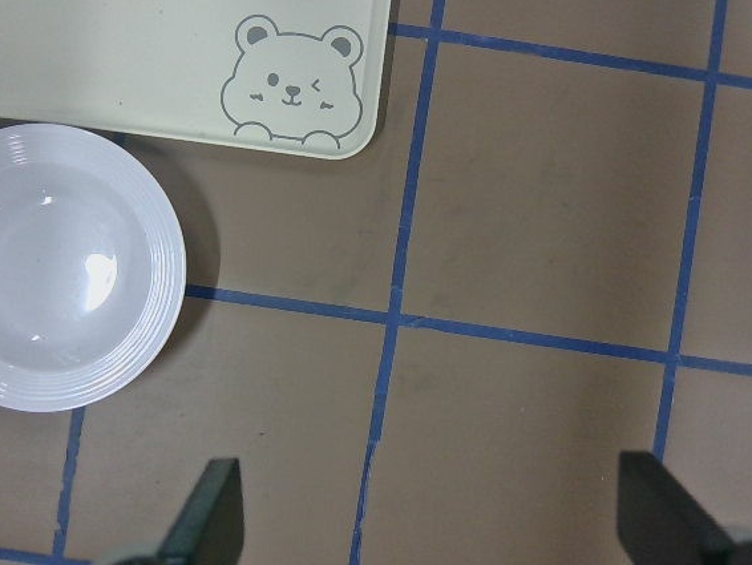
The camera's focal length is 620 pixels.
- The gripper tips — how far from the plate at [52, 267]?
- Around 0.444 m
